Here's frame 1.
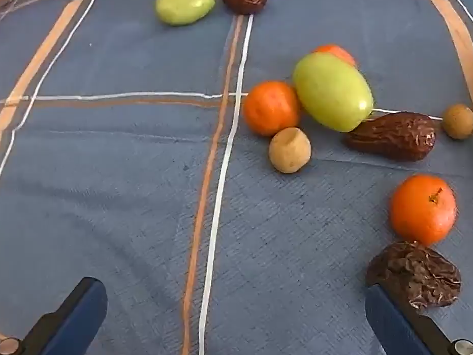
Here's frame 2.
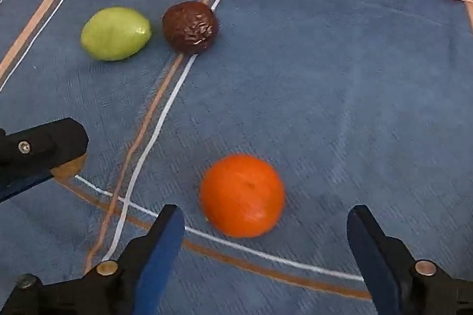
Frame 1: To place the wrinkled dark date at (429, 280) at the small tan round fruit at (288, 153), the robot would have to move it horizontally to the left in the image.
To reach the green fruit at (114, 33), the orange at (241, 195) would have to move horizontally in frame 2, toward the left.
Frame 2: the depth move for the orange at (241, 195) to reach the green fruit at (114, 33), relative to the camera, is farther
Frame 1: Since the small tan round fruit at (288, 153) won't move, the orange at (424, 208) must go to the left in the image to meet it.
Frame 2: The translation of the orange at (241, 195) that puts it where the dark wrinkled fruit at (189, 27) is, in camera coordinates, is 0.036 m left, 0.088 m up and 0.052 m forward.
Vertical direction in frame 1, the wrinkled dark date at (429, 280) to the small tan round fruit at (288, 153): up.
